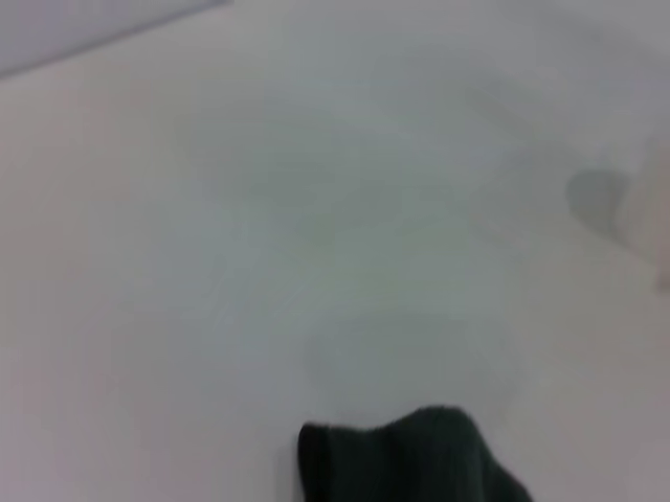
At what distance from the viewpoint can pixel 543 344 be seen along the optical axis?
311mm

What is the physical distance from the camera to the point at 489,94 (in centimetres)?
45.7

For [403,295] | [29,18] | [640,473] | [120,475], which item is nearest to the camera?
[120,475]

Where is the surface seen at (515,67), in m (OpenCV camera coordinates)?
(0.143, -0.143, 0.491)

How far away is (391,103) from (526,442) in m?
0.243

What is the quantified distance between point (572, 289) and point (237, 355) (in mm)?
182

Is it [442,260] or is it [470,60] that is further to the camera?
[470,60]

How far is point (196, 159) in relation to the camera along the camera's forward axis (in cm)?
35.3

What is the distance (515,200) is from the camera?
1.254 feet

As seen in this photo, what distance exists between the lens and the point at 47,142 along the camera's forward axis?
340mm

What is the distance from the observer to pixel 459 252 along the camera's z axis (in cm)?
34.3

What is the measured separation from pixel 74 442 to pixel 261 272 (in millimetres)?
111

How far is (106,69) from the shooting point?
0.392 m

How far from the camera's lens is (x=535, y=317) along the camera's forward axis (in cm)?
32.1

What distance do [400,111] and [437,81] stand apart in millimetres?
53

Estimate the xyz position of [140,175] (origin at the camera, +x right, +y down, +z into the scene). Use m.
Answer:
(-0.098, -0.041, 0.337)

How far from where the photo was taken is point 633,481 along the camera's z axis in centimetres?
26.9

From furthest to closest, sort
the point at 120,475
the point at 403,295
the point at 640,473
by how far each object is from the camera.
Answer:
1. the point at 403,295
2. the point at 640,473
3. the point at 120,475

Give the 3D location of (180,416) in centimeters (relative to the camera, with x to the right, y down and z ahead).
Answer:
(-5.8, 6.4, 25.1)

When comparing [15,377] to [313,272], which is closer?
[15,377]

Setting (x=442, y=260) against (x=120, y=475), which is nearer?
(x=120, y=475)

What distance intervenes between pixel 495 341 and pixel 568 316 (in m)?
0.048

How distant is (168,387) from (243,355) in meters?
0.034
